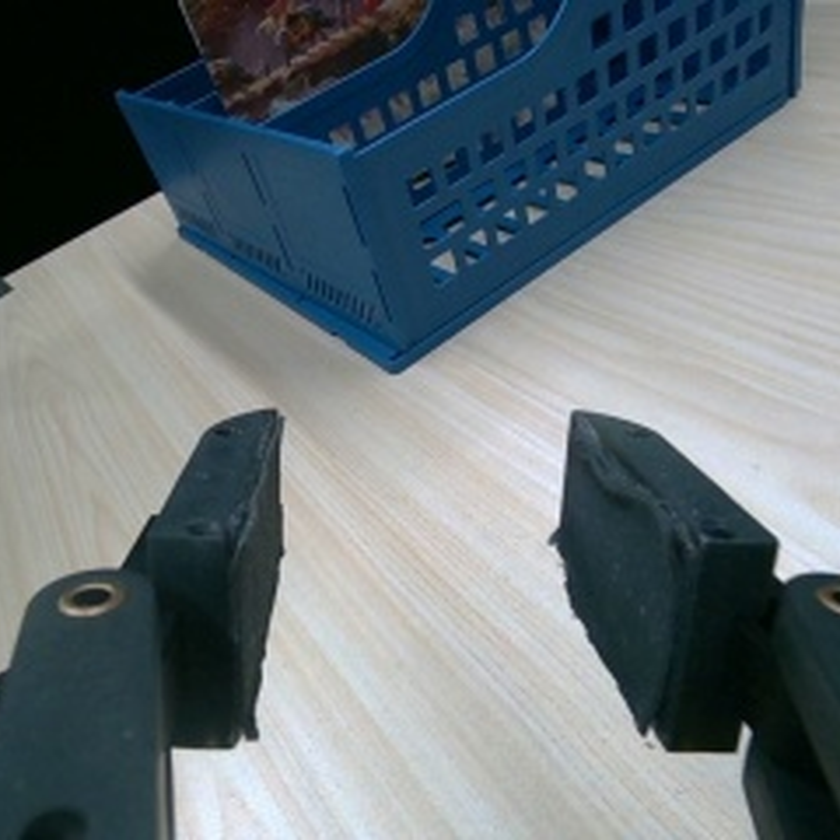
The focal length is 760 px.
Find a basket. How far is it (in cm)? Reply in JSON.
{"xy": [400, 201], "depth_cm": 28.3}
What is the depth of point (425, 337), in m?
0.316
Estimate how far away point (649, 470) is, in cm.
8.3
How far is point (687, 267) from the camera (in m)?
0.307
